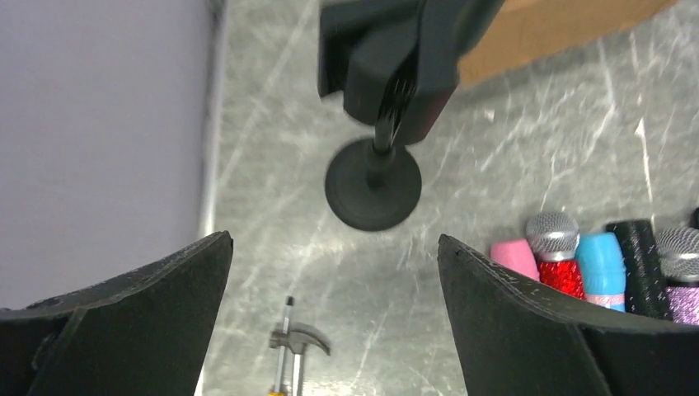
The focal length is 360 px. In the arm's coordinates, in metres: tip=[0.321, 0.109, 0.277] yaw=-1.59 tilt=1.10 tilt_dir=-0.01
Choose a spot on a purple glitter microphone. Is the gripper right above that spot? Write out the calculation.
Purple glitter microphone: at (677, 239)
Where the gripper would land: (350, 264)
Gap right in the image ≈ 0.334 m
Gap up in the image ≈ 0.024 m
Image right, in the arm's axes = (cos(yaw), sin(yaw)) = (cos(-1.59), sin(-1.59)) = (-0.019, -1.000)
Image up, in the arm's axes = (-sin(yaw), cos(yaw)) = (1.000, -0.019)
Move = gap right × image right + gap up × image up = 0.334 × (-0.019, -1.000) + 0.024 × (1.000, -0.019) = (0.018, -0.334) m
Target = tip + move = (0.321, 0.109) + (0.018, -0.334) = (0.339, -0.225) m
Length of the move = √(0.018² + (-0.334)²) = 0.334 m
Lined up (within 0.02 m)? 0.334 ≥ 0.02, so no
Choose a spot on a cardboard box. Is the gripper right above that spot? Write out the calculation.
Cardboard box: at (540, 26)
Where the gripper would land: (350, 264)
Gap right in the image ≈ 0.175 m
Gap up in the image ≈ 0.208 m
Image right, in the arm's axes = (cos(yaw), sin(yaw)) = (cos(-1.59), sin(-1.59)) = (-0.019, -1.000)
Image up, in the arm's axes = (-sin(yaw), cos(yaw)) = (1.000, -0.019)
Move = gap right × image right + gap up × image up = 0.175 × (-0.019, -1.000) + 0.208 × (1.000, -0.019) = (0.205, -0.179) m
Target = tip + move = (0.321, 0.109) + (0.205, -0.179) = (0.526, -0.070) m
Length of the move = √(0.205² + (-0.179)²) = 0.272 m
Lined up (within 0.02 m)? 0.272 ≥ 0.02, so no
